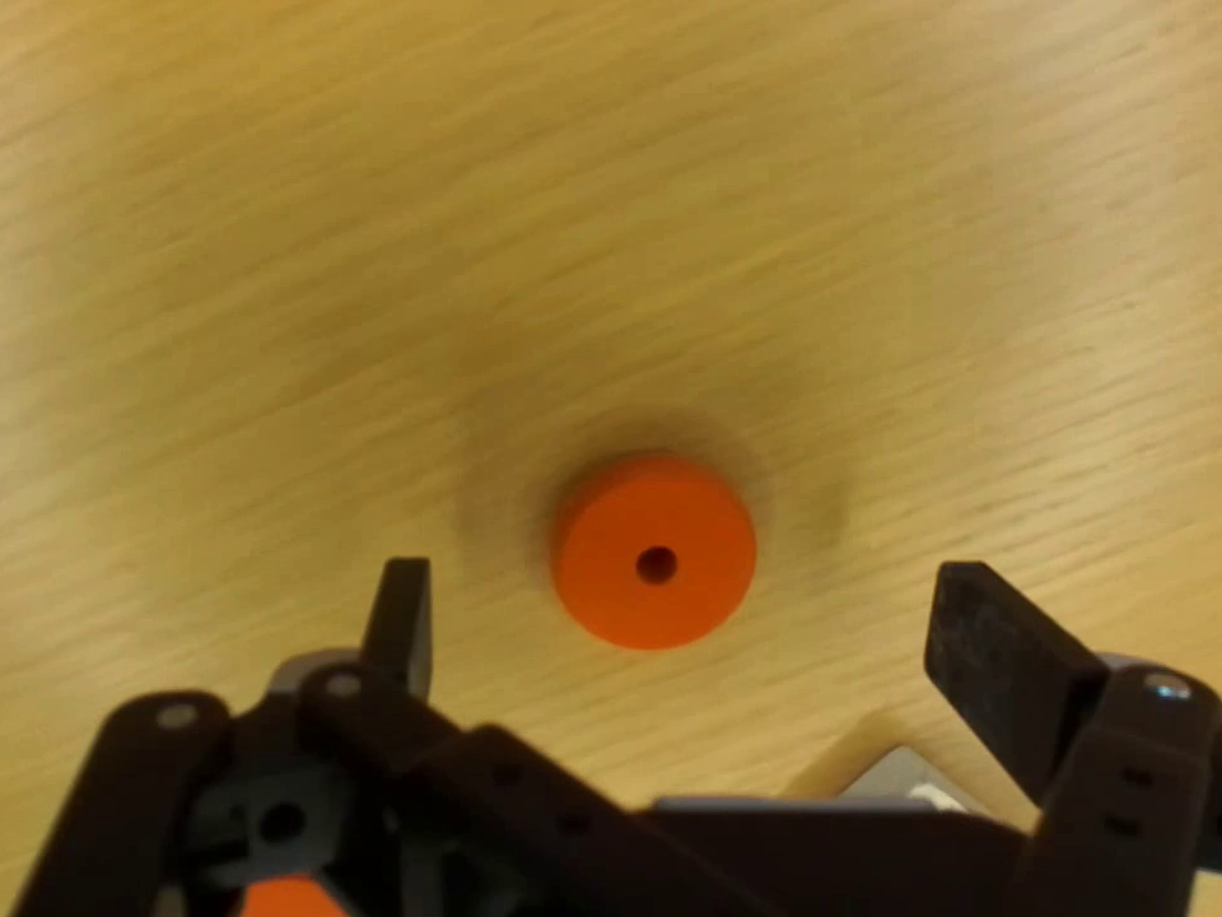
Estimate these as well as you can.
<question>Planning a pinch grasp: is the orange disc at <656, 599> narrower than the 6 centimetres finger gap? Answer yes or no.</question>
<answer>Yes.</answer>
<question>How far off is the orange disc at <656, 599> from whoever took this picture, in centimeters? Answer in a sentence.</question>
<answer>The orange disc at <656, 599> sits about 16.8 centimetres away.</answer>
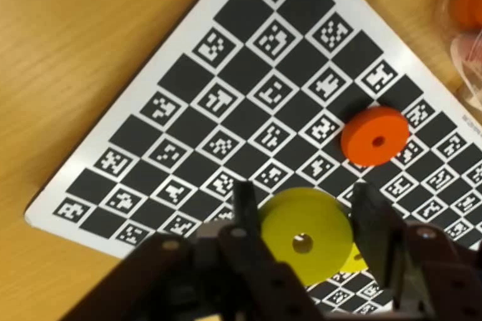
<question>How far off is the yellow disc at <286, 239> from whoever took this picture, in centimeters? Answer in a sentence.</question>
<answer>The yellow disc at <286, 239> sits about 15.9 centimetres away.</answer>
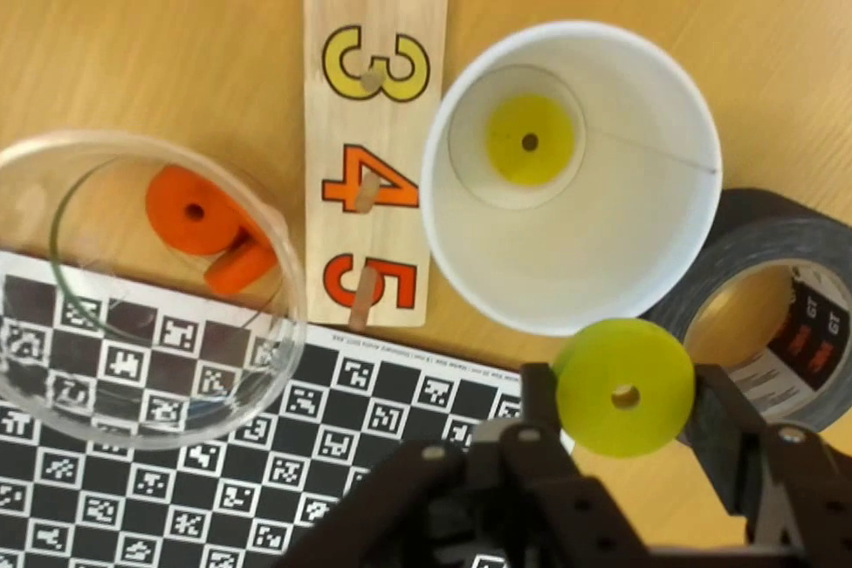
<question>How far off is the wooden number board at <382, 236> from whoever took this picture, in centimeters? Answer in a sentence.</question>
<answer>The wooden number board at <382, 236> sits about 27.8 centimetres away.</answer>
